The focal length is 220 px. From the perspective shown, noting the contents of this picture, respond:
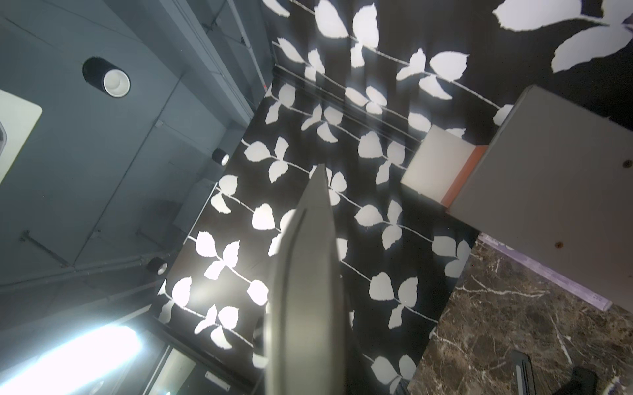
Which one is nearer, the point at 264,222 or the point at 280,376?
the point at 280,376

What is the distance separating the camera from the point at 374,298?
0.792 m

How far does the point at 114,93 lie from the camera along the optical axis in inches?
53.91

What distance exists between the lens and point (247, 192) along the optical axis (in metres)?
0.855

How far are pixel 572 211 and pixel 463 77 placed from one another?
0.385 m

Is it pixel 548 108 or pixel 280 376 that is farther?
pixel 548 108

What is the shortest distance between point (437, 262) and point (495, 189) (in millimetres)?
615

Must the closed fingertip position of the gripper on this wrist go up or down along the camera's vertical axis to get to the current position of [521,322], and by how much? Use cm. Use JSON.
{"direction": "down", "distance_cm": 19.9}

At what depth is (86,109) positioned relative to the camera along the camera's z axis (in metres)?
1.997

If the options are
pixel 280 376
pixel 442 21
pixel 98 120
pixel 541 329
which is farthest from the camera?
pixel 98 120

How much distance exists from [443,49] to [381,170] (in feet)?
1.306

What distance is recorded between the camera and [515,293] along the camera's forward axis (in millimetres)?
541

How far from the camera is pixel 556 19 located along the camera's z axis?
1.095ft

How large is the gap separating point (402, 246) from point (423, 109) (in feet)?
1.396

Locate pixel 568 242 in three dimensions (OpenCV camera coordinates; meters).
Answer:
(0.285, 0.041, 0.247)

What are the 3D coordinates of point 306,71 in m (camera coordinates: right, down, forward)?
(-0.023, -0.421, 0.764)

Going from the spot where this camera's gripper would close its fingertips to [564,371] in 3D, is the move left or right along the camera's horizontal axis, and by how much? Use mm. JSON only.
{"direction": "right", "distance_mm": 442}

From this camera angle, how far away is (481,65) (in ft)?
1.502

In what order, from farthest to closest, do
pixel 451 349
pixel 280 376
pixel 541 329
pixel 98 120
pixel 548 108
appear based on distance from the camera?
pixel 98 120 > pixel 451 349 > pixel 541 329 > pixel 548 108 > pixel 280 376

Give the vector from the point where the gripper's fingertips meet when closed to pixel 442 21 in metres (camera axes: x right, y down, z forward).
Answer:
(0.244, -0.371, 0.324)

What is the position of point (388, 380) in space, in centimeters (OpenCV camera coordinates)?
(26.2, 57.9, 77.2)

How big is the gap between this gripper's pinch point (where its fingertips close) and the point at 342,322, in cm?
2.3

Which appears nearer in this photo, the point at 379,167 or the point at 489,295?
the point at 489,295

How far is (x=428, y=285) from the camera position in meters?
0.777

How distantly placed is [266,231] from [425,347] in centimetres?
67.2

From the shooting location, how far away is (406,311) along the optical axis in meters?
0.779

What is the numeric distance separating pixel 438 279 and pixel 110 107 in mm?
3016
